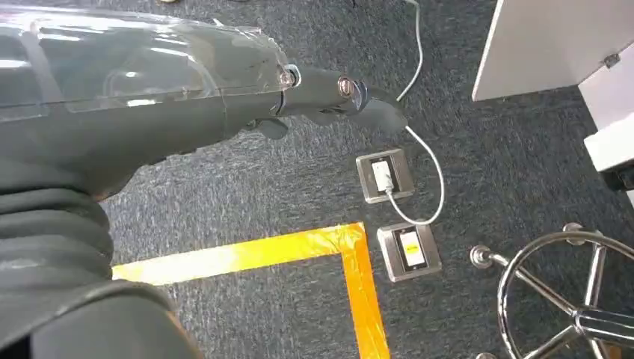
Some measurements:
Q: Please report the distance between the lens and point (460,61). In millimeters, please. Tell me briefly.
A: 811 millimeters or so.
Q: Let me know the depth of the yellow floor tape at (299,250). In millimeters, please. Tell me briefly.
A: Estimated at 710 millimeters.
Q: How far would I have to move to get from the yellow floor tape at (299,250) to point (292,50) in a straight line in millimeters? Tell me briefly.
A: 527 millimeters
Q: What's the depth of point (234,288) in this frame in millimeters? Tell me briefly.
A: Roughly 697 millimeters from the viewpoint.
